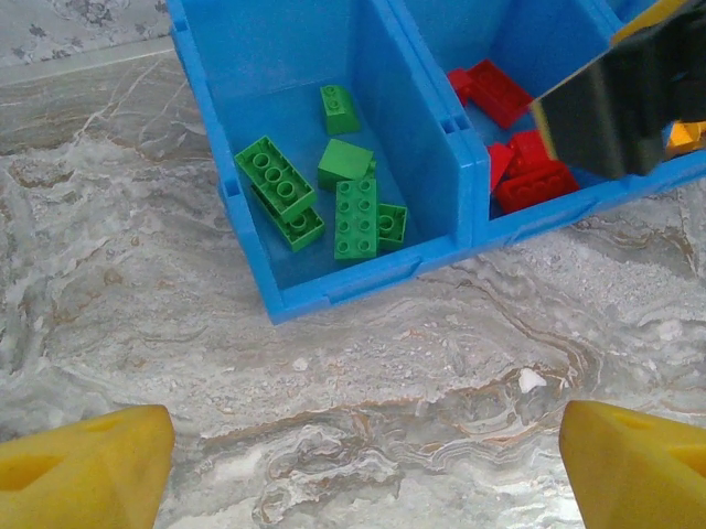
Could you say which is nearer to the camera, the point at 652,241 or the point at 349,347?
the point at 349,347

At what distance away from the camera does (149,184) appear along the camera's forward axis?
377 millimetres

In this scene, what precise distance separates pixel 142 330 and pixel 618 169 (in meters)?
0.332

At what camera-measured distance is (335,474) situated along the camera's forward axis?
1.006ft

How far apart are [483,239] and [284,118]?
0.219 metres

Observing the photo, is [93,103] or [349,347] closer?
[349,347]

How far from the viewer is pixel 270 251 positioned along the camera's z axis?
0.358 meters

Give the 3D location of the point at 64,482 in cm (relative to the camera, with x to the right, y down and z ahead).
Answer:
(-4.3, 3.2, 6.2)

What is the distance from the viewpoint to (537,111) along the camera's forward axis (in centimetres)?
22.9

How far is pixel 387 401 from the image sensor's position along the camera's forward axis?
0.326 metres

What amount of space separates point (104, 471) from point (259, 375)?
26.3 cm

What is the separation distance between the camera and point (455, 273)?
36.6 cm

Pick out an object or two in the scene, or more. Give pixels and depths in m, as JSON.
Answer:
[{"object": "orange brick", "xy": [684, 136], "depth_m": 0.388}]

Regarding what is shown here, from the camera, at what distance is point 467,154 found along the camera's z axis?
0.889ft

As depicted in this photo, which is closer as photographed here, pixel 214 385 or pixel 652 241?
pixel 214 385

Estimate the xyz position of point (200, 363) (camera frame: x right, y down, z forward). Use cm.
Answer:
(-12.0, 7.4, 32.7)

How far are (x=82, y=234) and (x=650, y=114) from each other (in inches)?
15.67

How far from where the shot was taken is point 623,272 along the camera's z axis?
376 millimetres
